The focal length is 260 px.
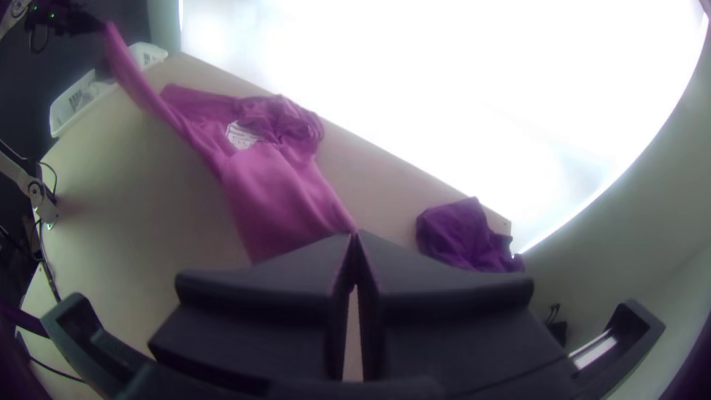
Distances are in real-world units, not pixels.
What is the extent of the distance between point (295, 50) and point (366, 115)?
326 millimetres

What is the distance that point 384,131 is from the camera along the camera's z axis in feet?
2.65

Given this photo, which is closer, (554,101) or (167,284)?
(167,284)

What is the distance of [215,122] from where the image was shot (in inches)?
20.46

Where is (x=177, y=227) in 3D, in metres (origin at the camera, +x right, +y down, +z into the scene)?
(-0.316, 0.102, 0.361)

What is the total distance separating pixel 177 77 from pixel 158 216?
496 millimetres

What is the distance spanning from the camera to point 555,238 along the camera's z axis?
0.71m

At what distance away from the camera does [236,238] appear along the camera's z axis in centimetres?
38.4

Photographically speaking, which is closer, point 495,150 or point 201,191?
point 201,191

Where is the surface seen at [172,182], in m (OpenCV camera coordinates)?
(-0.366, 0.025, 0.410)

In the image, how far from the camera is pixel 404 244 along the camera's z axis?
45.0cm

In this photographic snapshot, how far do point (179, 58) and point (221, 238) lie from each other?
2.376 ft

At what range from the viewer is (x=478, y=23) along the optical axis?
1.551 ft

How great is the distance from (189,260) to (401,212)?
1.323ft

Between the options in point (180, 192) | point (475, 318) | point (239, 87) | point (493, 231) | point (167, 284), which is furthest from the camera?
point (239, 87)

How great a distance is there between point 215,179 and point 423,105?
1.834ft

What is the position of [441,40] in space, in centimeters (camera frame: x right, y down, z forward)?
(20.9, -32.0, 54.6)

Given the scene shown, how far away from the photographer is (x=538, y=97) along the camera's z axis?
1.643ft

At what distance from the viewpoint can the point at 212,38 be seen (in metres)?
0.89

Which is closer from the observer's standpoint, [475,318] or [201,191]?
[475,318]

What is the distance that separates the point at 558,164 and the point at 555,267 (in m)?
0.55

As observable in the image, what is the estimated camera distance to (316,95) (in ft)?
2.76

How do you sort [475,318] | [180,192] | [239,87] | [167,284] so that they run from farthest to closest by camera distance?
[239,87] > [180,192] > [167,284] > [475,318]
